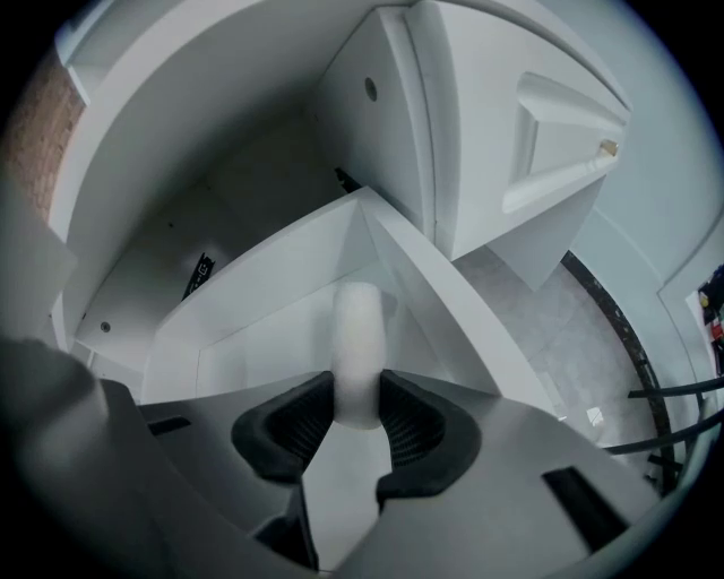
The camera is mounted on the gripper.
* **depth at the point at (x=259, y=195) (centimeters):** 34.8
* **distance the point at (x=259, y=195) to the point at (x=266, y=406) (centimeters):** 44.6
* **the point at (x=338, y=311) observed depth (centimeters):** 11.1
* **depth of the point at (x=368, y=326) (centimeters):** 10.6
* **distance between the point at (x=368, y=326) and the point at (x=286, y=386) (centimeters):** 5.9
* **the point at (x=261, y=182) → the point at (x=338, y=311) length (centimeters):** 40.1
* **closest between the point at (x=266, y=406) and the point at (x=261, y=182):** point at (x=266, y=406)
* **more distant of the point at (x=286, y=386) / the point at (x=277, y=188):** point at (x=277, y=188)
